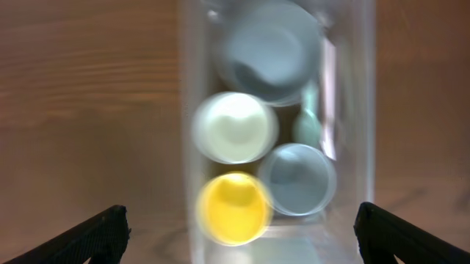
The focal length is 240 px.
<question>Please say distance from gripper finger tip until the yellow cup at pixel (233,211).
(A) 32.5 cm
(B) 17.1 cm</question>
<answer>B</answer>
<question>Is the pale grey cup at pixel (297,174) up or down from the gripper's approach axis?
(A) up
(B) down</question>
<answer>B</answer>
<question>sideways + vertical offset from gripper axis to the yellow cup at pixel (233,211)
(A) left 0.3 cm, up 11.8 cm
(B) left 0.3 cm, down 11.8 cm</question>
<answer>B</answer>
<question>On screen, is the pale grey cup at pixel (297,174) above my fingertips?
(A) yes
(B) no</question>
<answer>A</answer>
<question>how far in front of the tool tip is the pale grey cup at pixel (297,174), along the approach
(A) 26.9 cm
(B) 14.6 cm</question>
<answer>B</answer>
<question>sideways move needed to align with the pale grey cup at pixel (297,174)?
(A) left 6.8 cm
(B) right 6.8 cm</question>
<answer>B</answer>
